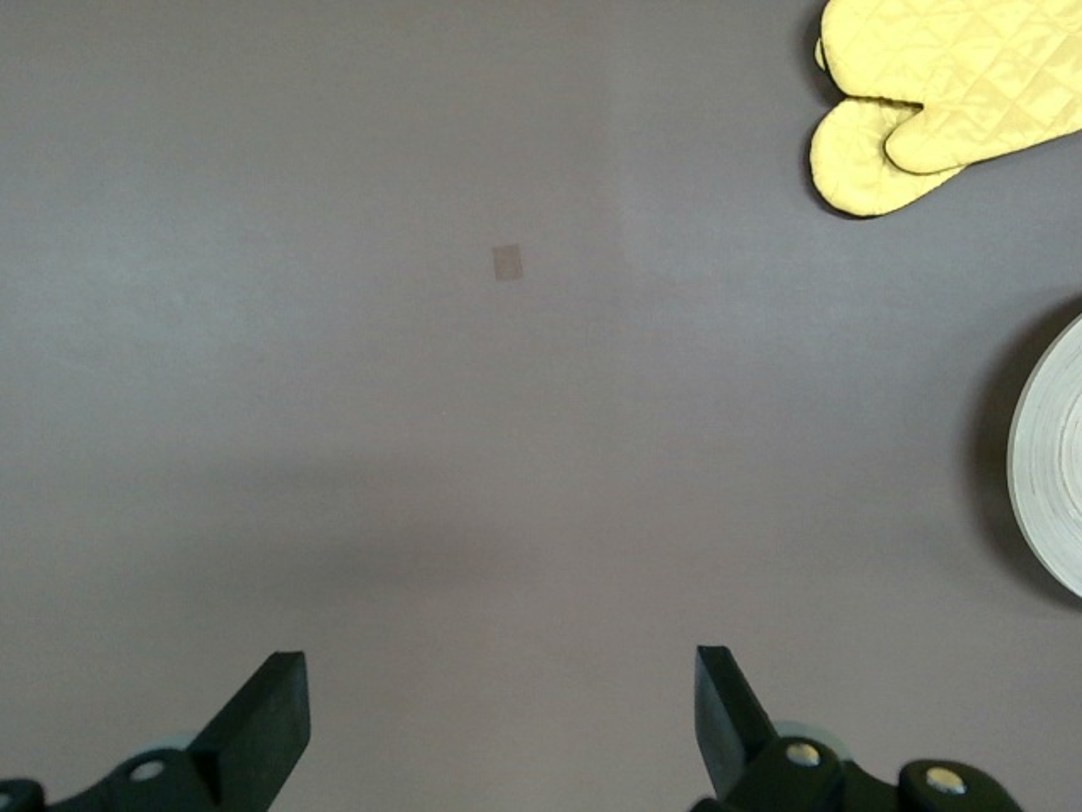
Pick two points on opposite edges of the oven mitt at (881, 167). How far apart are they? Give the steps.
Physical span ≈ 9.9 cm
Edge pixels: (840, 104), (906, 204)
Apparent span = sqrt((906 - 840)^2 + (204 - 104)^2) = 120 px
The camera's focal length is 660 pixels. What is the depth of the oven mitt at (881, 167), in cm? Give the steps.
Distance = focal length * physical span / apparent span = 660 * 9.9 / 120 = 54.5 cm
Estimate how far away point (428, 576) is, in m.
0.59
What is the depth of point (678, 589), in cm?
59.0
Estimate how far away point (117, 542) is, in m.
0.60
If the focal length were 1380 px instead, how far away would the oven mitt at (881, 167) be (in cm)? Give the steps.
Distance = focal length * physical span / apparent span = 1380 * 9.9 / 120 = 113.8 cm
